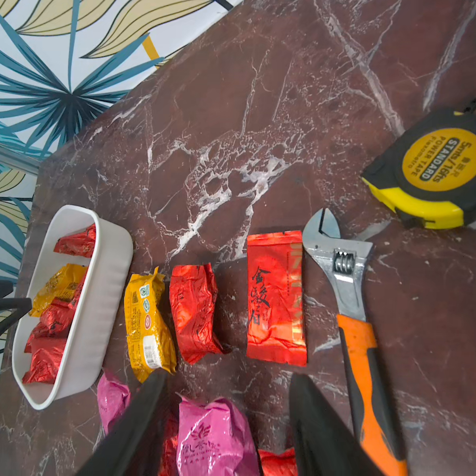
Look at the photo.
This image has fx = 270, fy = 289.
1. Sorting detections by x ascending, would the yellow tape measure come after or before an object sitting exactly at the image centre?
After
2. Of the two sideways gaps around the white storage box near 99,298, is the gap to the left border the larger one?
No
